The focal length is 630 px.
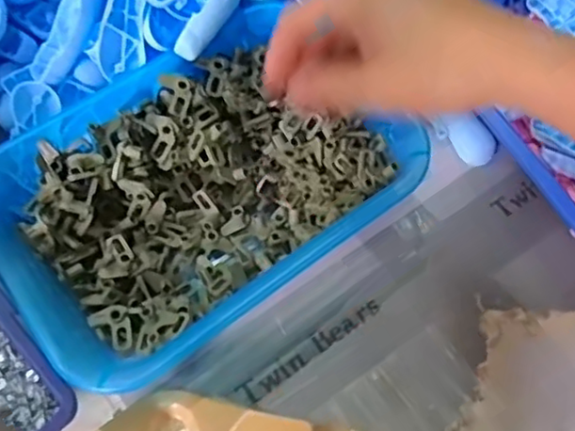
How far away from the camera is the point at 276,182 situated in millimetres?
436

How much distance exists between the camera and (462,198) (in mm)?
440

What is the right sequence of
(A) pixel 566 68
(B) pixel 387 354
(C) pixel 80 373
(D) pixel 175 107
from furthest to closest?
(D) pixel 175 107 → (B) pixel 387 354 → (C) pixel 80 373 → (A) pixel 566 68

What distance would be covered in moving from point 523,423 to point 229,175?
24.9 centimetres

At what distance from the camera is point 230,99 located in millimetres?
437

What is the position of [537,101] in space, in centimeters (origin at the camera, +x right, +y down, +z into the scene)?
(11.1, -5.0, 26.4)

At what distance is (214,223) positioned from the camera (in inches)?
16.99

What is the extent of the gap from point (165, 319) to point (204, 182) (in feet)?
0.32

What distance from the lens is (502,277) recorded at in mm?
406

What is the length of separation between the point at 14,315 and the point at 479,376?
274 mm

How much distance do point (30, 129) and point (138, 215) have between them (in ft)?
0.33

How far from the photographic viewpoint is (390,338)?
400 mm

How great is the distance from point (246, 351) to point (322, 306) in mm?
57

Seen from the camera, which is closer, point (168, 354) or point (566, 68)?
point (566, 68)

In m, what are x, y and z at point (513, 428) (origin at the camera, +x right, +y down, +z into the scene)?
(0.139, 0.131, 0.366)

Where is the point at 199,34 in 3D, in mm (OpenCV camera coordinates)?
(-55, -118, 422)

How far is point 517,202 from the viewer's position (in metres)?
0.43

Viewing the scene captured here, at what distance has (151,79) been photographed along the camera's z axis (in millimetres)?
446

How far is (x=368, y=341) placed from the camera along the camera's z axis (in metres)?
0.40

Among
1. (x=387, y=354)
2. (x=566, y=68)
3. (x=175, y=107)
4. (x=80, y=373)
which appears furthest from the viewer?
(x=175, y=107)

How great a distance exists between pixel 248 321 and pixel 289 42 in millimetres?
189

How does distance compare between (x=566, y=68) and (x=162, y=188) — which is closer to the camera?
(x=566, y=68)
